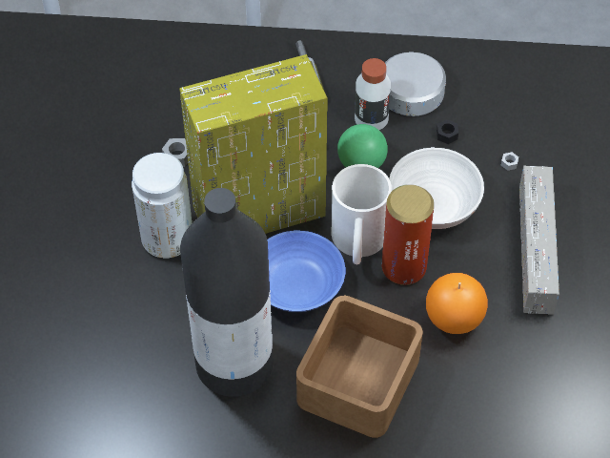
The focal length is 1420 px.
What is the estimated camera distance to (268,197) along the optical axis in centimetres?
165.1

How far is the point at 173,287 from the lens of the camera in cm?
166.6

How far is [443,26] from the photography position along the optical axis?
2.950 metres

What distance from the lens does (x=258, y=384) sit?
158.1cm

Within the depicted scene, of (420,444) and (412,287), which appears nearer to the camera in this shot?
(420,444)

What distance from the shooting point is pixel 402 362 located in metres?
1.539

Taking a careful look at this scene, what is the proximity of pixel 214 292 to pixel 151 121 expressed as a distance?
463 mm

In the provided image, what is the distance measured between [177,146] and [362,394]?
414 millimetres

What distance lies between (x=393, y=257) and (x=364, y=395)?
16.3 centimetres

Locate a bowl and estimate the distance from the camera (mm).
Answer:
(443, 182), 1745 mm

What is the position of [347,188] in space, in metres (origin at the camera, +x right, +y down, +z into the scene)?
(0.050, -0.048, 1.680)

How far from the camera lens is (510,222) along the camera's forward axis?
171.8 centimetres

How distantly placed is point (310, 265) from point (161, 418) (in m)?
0.259

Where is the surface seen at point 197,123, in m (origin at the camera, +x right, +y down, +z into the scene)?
(-0.115, -0.113, 1.521)

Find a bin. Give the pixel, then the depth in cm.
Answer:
(358,365), 160.1 cm

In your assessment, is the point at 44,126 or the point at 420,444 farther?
the point at 44,126

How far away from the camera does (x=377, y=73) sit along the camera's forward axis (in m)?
1.727

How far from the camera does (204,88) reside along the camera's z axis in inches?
61.00

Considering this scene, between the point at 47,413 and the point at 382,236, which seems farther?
the point at 382,236
